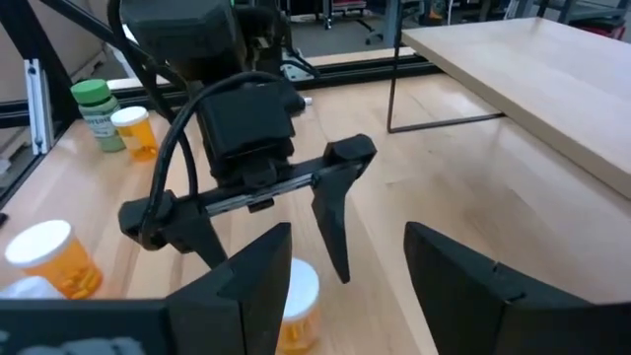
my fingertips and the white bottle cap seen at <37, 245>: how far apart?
It's 0.272 metres.
